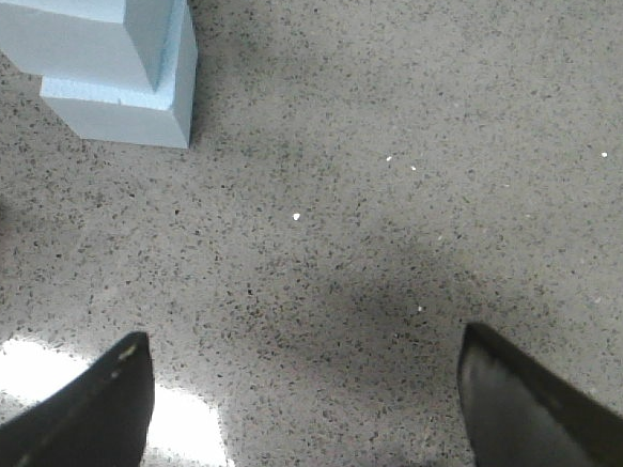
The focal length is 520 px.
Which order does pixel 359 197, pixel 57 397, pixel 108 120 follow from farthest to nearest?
pixel 359 197 → pixel 108 120 → pixel 57 397

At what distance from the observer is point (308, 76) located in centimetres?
31.7

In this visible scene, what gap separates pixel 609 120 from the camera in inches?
13.27

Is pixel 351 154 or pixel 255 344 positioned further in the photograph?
pixel 351 154

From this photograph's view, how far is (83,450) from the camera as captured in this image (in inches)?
3.09

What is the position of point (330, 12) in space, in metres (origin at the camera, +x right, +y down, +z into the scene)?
(0.012, -0.137, 0.325)

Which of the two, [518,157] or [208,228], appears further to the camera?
[518,157]

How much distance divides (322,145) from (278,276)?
0.08 m

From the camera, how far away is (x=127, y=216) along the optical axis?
292 mm

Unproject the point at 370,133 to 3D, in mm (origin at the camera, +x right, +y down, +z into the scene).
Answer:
(35, -61, 317)

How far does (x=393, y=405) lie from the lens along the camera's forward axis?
0.29 meters

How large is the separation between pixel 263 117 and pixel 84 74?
0.352 feet

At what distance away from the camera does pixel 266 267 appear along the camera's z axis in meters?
0.30

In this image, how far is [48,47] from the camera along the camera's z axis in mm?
208

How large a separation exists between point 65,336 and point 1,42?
14.8cm

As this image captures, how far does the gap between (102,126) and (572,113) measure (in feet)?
0.92

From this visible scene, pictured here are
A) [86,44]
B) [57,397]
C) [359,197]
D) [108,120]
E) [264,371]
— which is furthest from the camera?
[359,197]

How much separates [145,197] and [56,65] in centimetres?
8.9

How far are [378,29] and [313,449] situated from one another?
250mm

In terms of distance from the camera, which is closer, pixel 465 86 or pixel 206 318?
pixel 206 318

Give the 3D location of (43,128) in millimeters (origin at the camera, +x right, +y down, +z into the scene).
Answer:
(-150, -59, 294)

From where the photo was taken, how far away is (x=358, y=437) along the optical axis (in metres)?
0.29

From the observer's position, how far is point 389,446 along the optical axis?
29.1 centimetres
